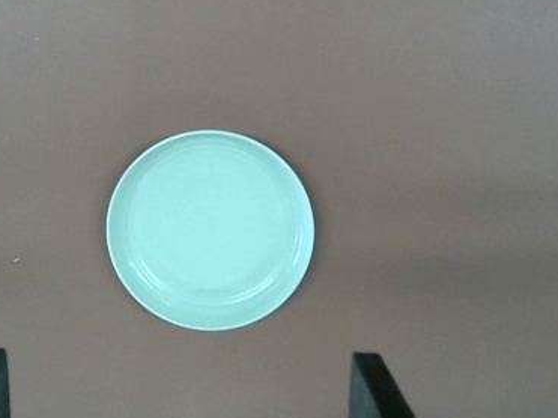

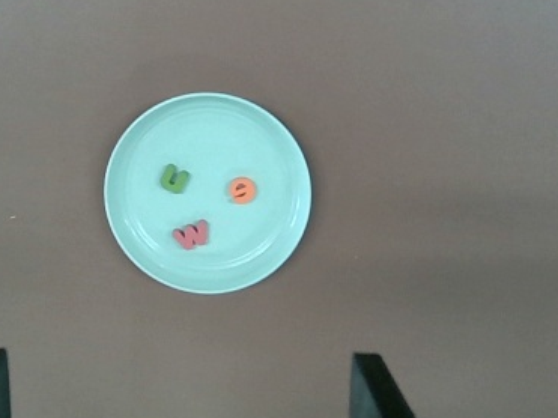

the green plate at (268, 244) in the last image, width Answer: About 7.8 inches.
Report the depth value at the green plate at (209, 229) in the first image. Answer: About 22.6 inches.
